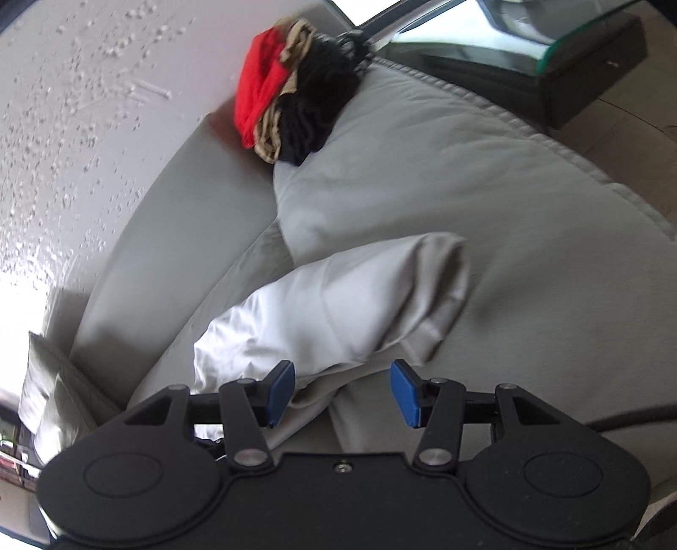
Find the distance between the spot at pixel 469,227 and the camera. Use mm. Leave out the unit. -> 191
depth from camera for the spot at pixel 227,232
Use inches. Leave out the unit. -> 23.1
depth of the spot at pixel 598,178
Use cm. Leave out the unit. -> 15.6
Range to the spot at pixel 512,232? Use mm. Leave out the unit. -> 168
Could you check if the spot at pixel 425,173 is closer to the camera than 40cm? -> yes
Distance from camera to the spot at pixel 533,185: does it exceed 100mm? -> yes
